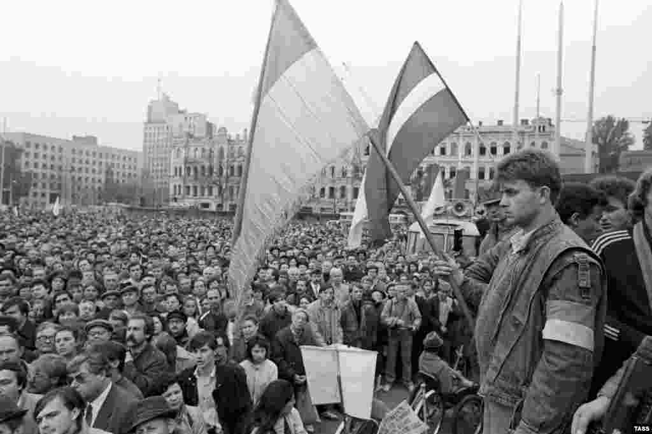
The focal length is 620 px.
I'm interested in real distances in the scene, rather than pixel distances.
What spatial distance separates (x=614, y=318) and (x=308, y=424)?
535 centimetres

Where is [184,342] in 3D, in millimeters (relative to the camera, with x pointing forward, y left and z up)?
(6926, 1572, -1388)

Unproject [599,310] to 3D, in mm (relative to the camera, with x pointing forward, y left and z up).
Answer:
(2270, -994, -342)

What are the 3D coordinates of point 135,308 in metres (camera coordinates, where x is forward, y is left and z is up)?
(8.06, 2.46, -1.19)

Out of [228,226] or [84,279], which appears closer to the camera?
[84,279]

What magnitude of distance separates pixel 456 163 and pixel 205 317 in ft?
238

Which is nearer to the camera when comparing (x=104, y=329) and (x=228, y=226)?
(x=104, y=329)

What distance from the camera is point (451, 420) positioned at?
604 centimetres

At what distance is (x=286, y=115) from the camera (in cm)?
499

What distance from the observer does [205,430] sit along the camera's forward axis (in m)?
4.91

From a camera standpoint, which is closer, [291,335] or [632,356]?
[632,356]

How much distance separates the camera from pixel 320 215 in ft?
206

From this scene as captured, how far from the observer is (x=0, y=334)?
5367 mm

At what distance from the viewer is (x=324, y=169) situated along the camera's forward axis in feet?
16.1

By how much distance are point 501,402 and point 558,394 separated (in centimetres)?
31

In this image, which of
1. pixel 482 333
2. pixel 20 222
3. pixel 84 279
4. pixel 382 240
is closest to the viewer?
pixel 482 333

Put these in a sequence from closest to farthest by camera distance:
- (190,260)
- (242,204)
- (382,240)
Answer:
(242,204)
(382,240)
(190,260)

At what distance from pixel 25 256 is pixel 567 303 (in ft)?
43.8

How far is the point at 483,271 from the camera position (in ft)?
11.2

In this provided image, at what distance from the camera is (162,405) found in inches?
152

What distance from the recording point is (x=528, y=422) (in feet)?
7.26

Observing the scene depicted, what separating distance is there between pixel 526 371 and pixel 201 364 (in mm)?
3573

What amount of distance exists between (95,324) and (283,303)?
3.10 meters
